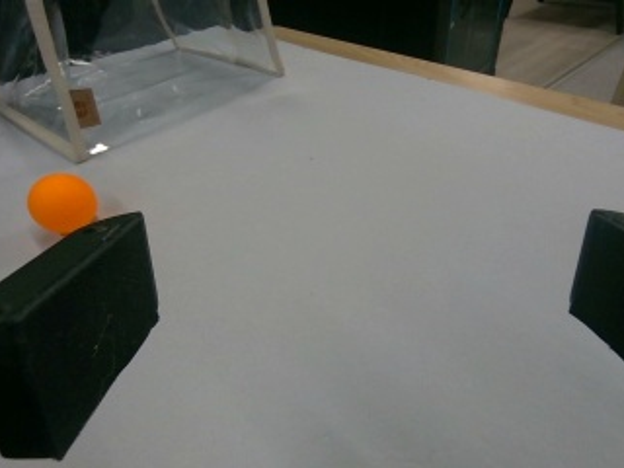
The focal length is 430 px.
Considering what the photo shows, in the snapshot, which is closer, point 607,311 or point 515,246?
point 607,311

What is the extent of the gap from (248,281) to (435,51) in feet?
5.250

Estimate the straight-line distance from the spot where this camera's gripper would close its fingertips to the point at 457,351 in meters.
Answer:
0.119

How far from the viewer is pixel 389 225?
0.278 m

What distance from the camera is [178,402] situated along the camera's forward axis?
0.196 m

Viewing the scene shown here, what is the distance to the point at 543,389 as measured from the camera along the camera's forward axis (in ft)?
0.604

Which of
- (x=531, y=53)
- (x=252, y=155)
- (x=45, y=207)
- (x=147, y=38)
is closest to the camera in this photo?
(x=45, y=207)

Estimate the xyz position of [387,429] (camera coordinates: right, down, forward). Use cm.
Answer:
(3.2, 8.3, 17.8)

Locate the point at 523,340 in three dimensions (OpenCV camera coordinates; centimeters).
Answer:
(10.5, 5.3, 20.4)

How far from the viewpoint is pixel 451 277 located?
0.785ft

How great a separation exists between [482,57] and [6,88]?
6.182ft

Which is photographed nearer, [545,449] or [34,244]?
[545,449]

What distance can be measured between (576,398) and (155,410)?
0.615ft

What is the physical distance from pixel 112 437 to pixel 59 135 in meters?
0.321

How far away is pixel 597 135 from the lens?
347 millimetres

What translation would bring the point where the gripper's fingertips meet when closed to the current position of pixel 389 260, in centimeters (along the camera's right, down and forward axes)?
(3.2, 0.9, 14.3)

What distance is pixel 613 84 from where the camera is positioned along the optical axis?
203.6 centimetres

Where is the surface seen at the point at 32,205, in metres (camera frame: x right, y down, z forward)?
(-0.180, -0.018, 0.281)

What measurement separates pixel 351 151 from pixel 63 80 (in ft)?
0.779

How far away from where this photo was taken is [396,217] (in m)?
0.284

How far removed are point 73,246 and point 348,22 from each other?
5.589 feet

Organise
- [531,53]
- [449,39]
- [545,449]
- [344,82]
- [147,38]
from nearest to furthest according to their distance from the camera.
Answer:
1. [545,449]
2. [344,82]
3. [147,38]
4. [449,39]
5. [531,53]

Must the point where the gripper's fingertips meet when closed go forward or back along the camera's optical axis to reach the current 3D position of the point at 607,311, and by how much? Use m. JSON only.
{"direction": "back", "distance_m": 0.034}

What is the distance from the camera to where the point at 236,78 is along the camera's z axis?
1.632 ft

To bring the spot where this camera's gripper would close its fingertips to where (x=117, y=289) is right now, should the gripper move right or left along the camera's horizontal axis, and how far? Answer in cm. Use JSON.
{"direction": "left", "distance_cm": 4.8}

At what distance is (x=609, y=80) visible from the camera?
81.73 inches

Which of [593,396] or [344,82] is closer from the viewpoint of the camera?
[593,396]
